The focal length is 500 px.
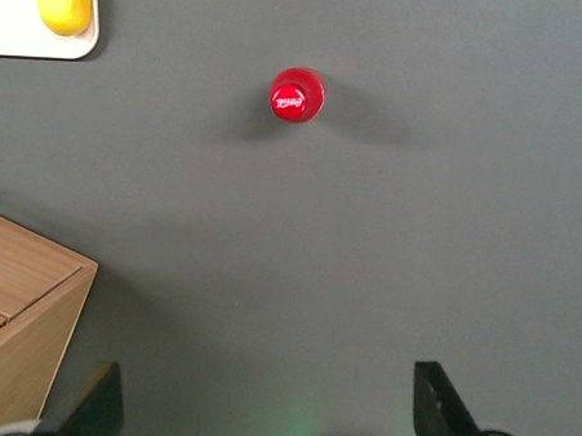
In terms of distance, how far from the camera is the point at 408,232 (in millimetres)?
617

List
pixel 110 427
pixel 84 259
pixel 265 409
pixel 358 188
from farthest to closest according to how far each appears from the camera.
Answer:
1. pixel 265 409
2. pixel 84 259
3. pixel 358 188
4. pixel 110 427

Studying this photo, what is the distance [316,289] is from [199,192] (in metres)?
0.195

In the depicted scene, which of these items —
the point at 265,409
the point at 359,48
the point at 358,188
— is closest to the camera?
the point at 359,48

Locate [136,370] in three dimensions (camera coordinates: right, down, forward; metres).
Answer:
(-0.217, 0.214, 0.703)

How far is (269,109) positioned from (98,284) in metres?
0.327

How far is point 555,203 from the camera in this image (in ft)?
1.948

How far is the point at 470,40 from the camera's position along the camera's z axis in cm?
54.4

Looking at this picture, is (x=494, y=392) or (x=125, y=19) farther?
(x=494, y=392)

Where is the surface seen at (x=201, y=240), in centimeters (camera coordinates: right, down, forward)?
(-11.3, 2.8, 63.7)

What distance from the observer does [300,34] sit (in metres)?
0.554

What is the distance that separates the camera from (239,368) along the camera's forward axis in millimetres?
691

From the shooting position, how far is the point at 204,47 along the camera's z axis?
56.4 cm

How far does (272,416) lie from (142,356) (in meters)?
0.201

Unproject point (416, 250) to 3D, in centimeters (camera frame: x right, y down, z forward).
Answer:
(15.7, 4.1, 62.3)

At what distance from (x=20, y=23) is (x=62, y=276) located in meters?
0.300

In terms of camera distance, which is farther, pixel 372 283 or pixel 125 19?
pixel 372 283

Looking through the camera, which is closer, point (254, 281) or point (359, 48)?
point (359, 48)

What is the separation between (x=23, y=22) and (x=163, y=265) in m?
0.333

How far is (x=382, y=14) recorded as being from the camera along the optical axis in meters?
0.542

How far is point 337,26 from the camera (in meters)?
0.549

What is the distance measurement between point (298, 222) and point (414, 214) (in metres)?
0.143

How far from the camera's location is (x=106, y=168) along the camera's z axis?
617 millimetres
